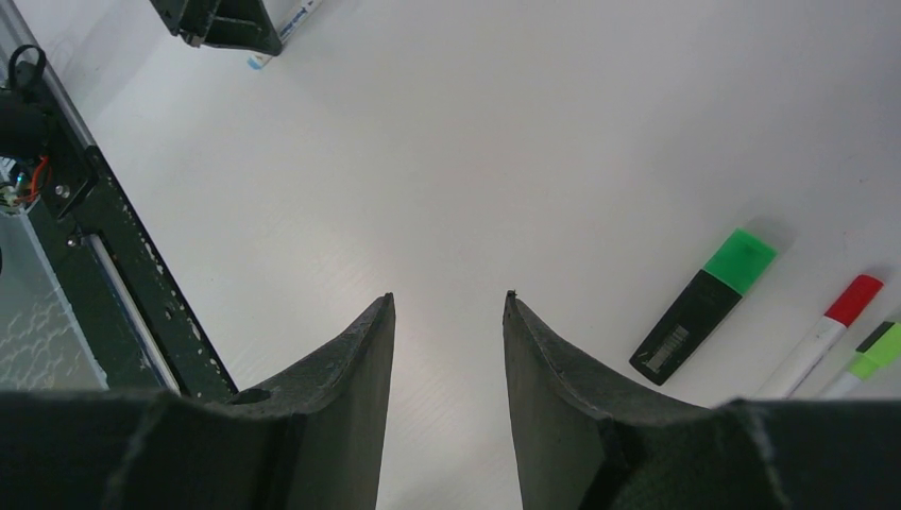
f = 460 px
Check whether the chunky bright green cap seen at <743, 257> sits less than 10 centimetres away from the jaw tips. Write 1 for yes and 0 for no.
0

